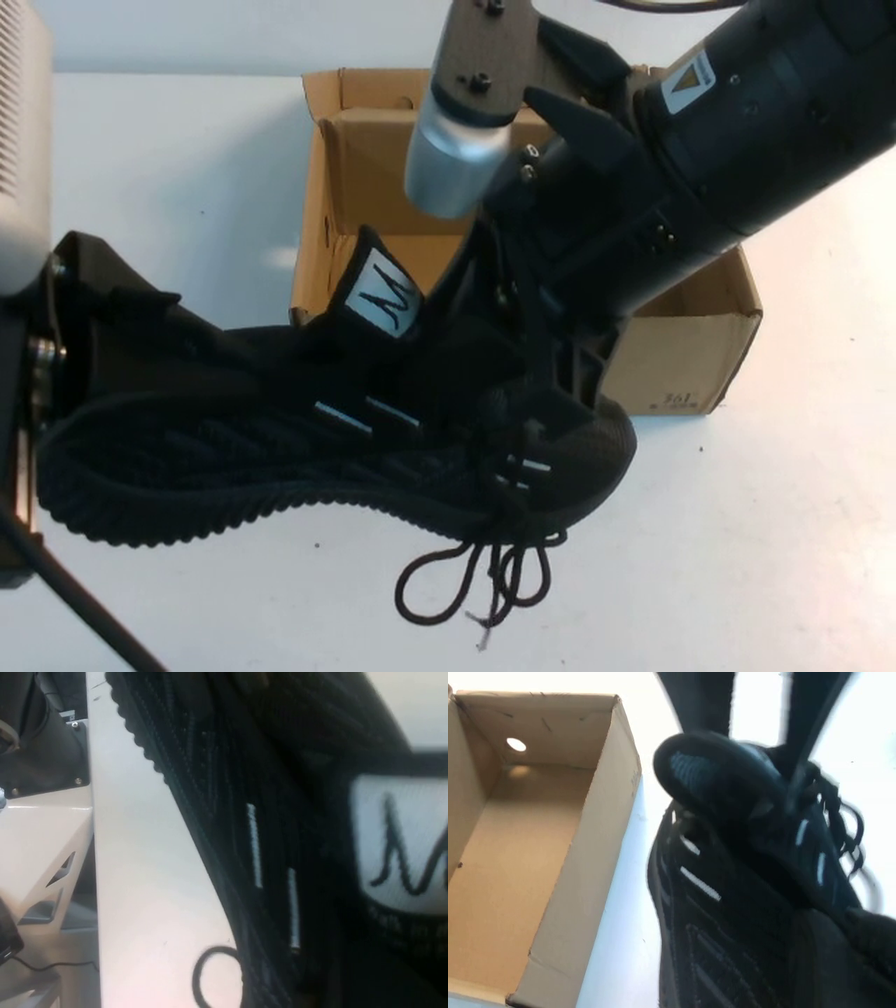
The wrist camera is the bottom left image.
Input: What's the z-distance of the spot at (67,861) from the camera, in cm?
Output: approximately 44.2 centimeters
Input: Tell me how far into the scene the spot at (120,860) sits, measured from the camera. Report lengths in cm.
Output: approximately 43.4 centimeters
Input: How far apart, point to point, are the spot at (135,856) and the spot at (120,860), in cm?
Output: approximately 1.6 centimeters
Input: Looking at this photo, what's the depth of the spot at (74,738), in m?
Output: approximately 0.462 meters
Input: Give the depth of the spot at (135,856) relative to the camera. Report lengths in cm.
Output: approximately 43.3 centimeters
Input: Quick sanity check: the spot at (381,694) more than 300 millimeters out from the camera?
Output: yes
